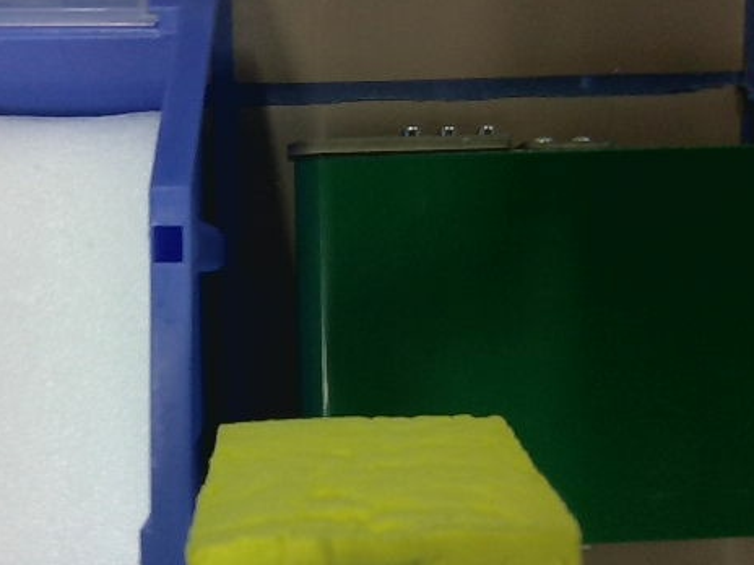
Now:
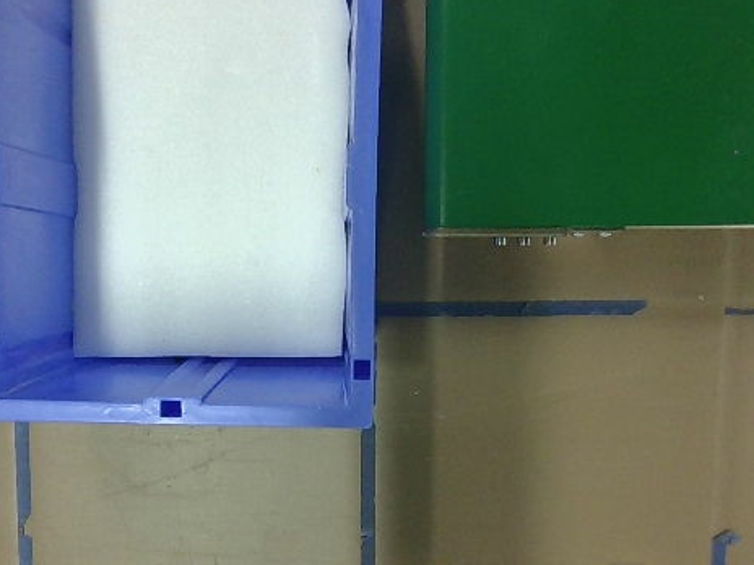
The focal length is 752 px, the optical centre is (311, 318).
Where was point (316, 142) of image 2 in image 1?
[147, 400]
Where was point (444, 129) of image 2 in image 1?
[326, 408]
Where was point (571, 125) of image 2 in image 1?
[513, 400]
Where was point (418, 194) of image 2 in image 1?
hidden
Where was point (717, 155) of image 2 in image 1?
[727, 437]
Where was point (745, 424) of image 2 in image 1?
out of view
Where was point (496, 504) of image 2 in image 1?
out of view
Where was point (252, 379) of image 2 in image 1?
out of view
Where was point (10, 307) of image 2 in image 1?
out of view
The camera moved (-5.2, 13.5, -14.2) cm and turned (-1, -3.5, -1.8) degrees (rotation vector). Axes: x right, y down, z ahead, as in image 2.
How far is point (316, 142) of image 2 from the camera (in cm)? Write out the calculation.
Same point in image 1: (147, 400)
Lens distortion: small
Without the rotation = (147, 400) rotated by (1, 3.5, 1.8) degrees = (193, 381)
Parallax in y = 381 - 142 = 239 px
Pixels from centre = 381 - 318 = 63 px
Depth = (focal length * move down - pixels from centre * move ahead) / parallax = (752 * 13.5 - 63 * (-14.2)) / 239 = (10152 - (-894.6)) / 239 = 11046.6 / 239 = 46.2 cm
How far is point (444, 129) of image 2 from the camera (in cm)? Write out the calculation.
Same point in image 1: (326, 408)
Lens distortion: small
Without the rotation = (326, 408) rotated by (1, 3.5, 1.8) degrees = (369, 396)
Parallax in y = 396 - 129 = 267 px
Pixels from centre = 396 - 318 = 78 px
Depth = (focal length * move down - pixels from centre * move ahead) / parallax = (752 * 13.5 - 78 * (-14.2)) / 267 = (10152 - (-1107.6)) / 267 = 11259.6 / 267 = 42.2 cm
